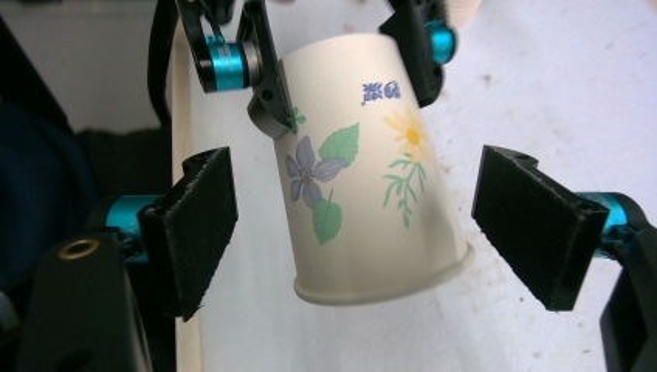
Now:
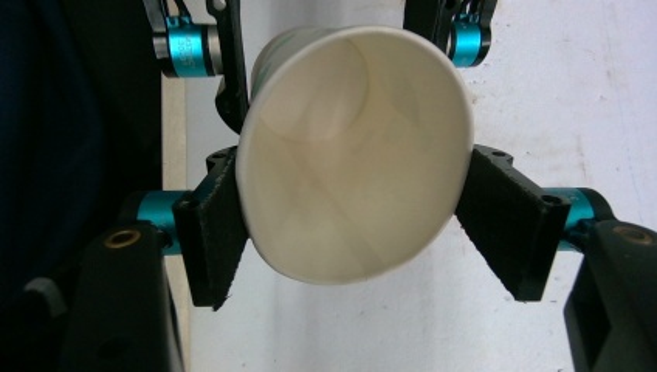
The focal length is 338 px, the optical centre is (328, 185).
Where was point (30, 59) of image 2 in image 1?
[59, 201]
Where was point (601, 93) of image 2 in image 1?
[556, 148]
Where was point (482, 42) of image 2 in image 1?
moved
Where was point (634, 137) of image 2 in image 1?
[599, 179]
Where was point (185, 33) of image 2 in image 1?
moved
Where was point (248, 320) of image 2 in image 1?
out of view
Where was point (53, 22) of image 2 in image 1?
[81, 170]
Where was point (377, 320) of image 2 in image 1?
out of view
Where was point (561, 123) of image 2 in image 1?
hidden
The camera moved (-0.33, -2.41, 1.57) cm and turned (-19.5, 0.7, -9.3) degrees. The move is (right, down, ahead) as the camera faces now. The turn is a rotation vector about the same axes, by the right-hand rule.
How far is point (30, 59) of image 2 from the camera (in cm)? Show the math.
Match in image 1: (59, 201)
Lens distortion: small
With the camera's turn undone = (59, 201) rotated by (19.5, -0.7, 9.3) degrees = (44, 34)
Parallax in y = 34 − 59 = -25 px
Pixels from centre = 34 − 185 = -151 px
Depth = (focal length × move down − pixels from centre × move ahead) / parallax = (338 × (-2.41) − (-151) × 1.57) / (-25) = (-814.58 − (-237.07)) / (-25) = -577.51 / (-25) = 23.1 cm
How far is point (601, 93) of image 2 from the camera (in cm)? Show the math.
Match in image 1: (556, 148)
Lens distortion: small
With the camera's turn undone = (556, 148) rotated by (19.5, -0.7, 9.3) degrees = (581, 66)
Parallax in y = 66 − 93 = -27 px
Pixels from centre = 66 − 185 = -119 px
Depth = (focal length × move down − pixels from centre × move ahead) / parallax = (338 × (-2.41) − (-119) × 1.57) / (-27) = (-814.58 − (-186.83)) / (-27) = -627.75 / (-27) = 23.2 cm
